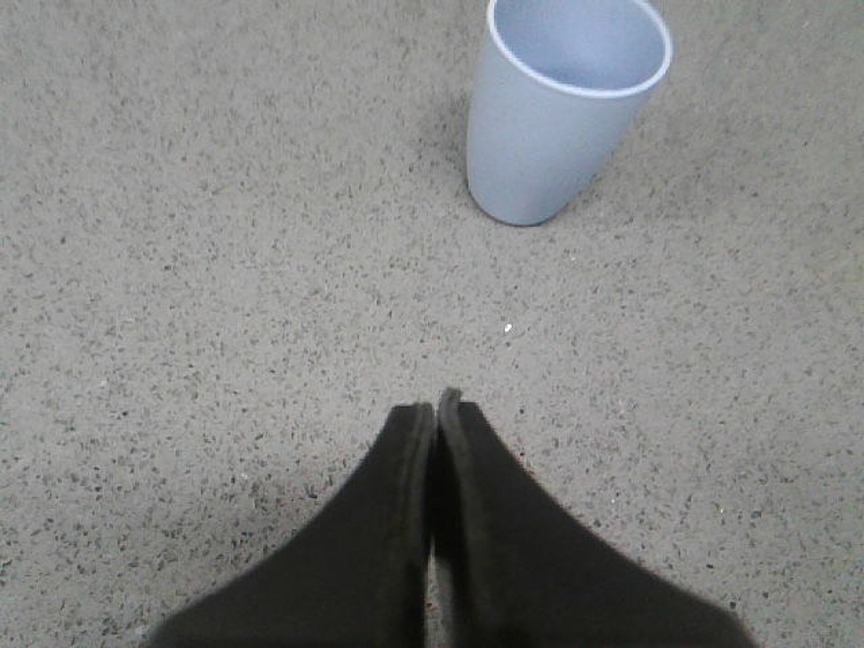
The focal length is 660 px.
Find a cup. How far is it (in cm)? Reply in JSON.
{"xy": [569, 68], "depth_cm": 32.9}
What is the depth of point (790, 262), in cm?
36.5
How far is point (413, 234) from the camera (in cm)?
33.7
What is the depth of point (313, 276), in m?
0.32
